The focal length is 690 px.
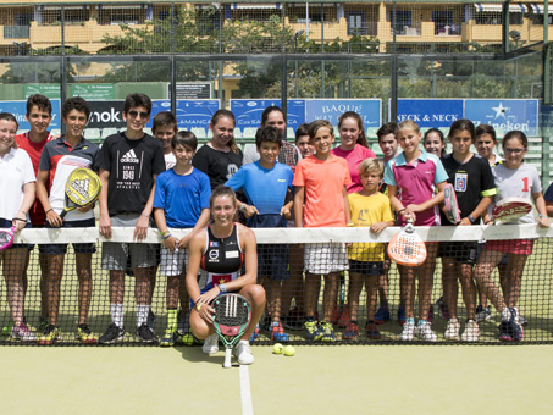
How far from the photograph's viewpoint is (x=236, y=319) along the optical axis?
15.7 ft

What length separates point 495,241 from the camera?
18.5ft

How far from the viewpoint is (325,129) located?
558 centimetres

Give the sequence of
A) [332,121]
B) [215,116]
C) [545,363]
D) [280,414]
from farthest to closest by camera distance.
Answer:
[332,121] > [215,116] > [545,363] > [280,414]

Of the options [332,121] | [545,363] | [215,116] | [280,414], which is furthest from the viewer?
[332,121]

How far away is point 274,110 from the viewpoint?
6122mm

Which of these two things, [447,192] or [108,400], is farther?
[447,192]

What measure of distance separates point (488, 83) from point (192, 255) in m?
11.4

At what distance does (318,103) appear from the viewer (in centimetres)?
1416

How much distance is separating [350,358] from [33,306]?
3.23 metres

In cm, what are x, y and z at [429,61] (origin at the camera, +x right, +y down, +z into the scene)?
(315, -302, 1441)

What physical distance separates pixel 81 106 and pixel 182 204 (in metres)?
1.14

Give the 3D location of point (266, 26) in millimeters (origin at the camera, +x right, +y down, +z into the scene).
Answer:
(-207, -3817, 14529)

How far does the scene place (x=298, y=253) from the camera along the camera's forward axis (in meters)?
5.81

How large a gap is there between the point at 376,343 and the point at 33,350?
8.59 feet

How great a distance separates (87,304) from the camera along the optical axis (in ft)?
17.9

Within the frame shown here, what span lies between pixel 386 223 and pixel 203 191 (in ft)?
4.71

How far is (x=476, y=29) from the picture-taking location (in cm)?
1520

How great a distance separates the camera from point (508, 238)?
542 centimetres

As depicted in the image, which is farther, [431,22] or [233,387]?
[431,22]

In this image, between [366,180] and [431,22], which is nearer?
[366,180]

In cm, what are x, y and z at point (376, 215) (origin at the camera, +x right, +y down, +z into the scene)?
(81, 6, 564)

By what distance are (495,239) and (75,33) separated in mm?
11766
